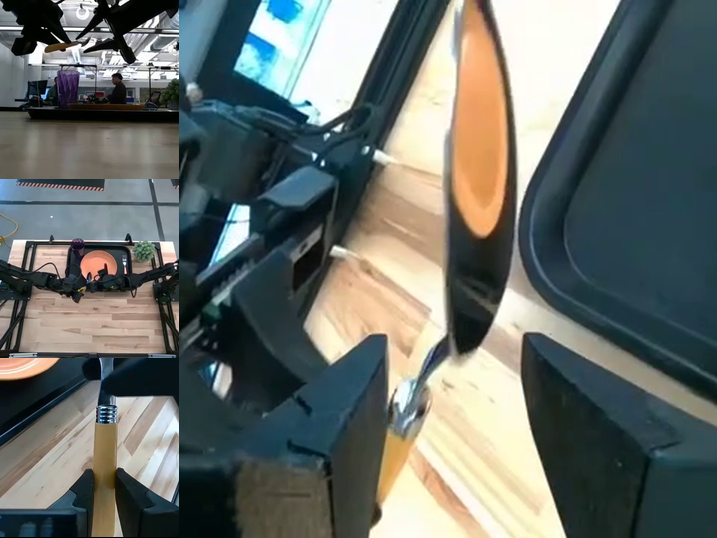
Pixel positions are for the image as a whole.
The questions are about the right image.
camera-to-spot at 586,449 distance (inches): 3.0
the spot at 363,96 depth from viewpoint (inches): 20.9
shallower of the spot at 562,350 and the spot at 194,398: spot at 562,350
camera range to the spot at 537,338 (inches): 4.2
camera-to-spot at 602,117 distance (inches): 12.1
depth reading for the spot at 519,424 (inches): 11.6
